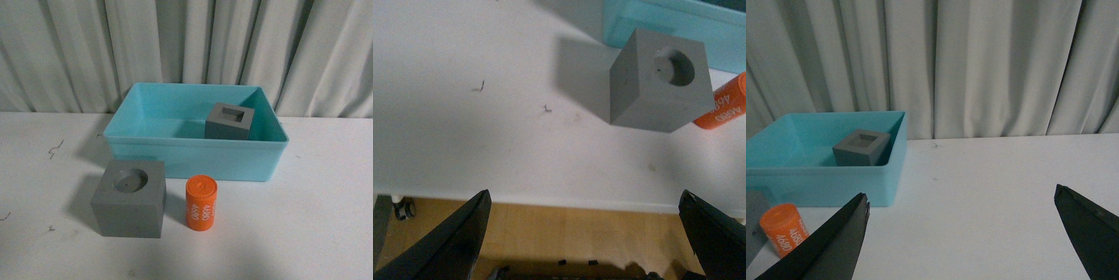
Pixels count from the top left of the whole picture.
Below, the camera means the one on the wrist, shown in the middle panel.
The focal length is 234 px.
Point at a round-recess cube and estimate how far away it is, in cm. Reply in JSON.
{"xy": [661, 80], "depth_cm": 24.9}
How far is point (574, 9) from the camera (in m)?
0.370
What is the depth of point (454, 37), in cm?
31.6
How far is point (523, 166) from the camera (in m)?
0.273
